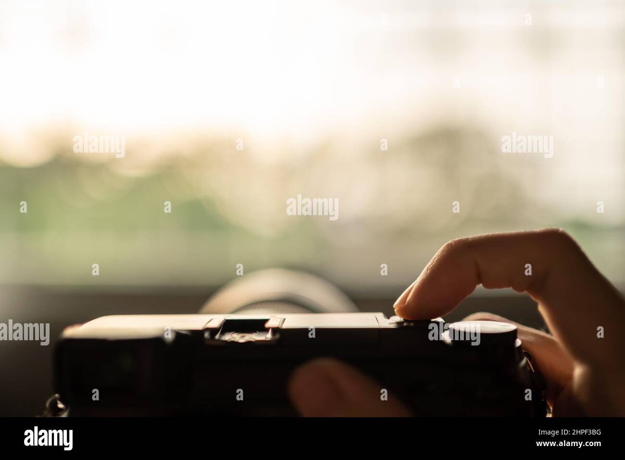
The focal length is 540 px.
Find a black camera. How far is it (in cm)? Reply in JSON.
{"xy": [275, 351], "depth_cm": 13.8}
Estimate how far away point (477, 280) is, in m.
0.159
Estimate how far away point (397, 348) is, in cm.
13.8
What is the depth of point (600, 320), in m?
0.145
